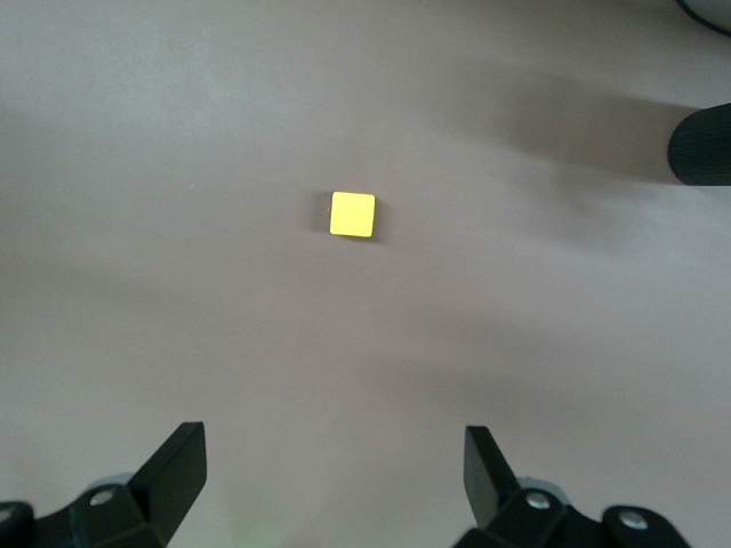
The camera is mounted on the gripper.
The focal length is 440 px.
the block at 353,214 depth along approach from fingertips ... 37.2 centimetres
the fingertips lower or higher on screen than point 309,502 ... higher
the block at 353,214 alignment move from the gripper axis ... 0.3 centimetres left / 9.0 centimetres up
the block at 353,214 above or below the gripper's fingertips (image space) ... above
